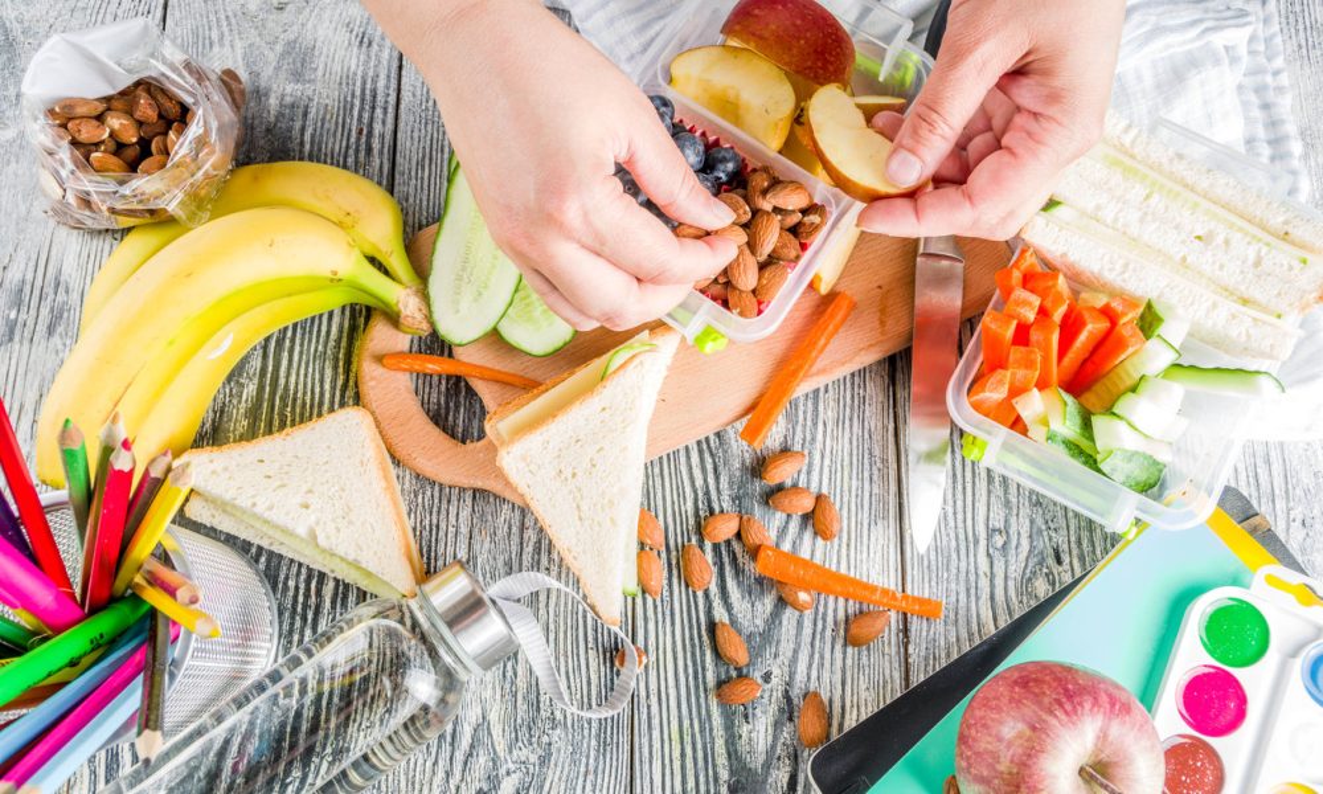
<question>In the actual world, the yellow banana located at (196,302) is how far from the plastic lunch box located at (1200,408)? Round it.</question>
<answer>0.46m</answer>
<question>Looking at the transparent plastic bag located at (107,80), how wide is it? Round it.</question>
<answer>0.10m</answer>
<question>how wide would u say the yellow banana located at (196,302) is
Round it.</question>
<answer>0.04m</answer>
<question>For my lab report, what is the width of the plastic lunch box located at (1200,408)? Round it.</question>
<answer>0.13m</answer>
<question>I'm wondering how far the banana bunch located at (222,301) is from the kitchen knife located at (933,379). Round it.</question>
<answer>0.33m</answer>
